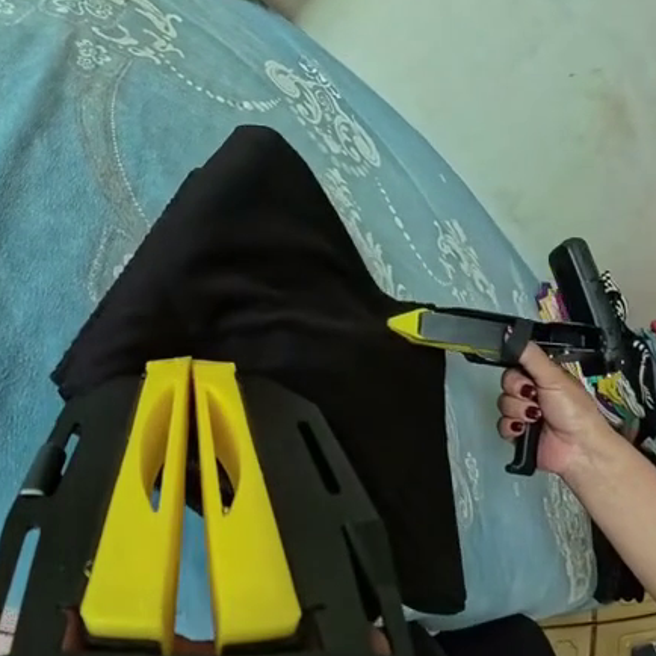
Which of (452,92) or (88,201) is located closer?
(88,201)

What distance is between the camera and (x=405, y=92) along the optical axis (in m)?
0.96

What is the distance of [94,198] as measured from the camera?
25.5 cm

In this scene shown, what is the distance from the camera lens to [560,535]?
0.71m

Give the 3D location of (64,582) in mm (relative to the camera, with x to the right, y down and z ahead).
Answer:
(-41, 42, 51)

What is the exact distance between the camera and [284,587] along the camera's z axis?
0.207 feet

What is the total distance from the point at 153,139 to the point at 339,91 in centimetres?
53.3

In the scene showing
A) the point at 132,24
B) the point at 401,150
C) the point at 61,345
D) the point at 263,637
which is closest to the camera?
the point at 263,637

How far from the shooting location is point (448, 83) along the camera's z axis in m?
0.95

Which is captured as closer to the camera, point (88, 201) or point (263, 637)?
point (263, 637)

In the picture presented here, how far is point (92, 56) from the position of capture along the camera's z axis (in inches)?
12.84

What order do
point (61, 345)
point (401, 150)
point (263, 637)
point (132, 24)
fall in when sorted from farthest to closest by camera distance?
point (401, 150) > point (132, 24) > point (61, 345) > point (263, 637)

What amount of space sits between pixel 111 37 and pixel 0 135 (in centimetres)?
23.6

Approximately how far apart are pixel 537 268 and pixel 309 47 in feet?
3.35

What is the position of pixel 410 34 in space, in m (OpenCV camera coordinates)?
(0.227, -0.653, 0.855)

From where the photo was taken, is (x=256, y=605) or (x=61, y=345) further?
(x=61, y=345)

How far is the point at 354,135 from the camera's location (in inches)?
27.17

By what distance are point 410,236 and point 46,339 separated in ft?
1.84

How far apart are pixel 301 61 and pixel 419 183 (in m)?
0.31

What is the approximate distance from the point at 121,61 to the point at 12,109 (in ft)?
0.55

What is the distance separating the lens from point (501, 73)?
3.034 ft

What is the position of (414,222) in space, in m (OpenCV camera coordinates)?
(0.146, -0.170, 0.697)

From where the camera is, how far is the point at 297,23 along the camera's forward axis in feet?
2.70
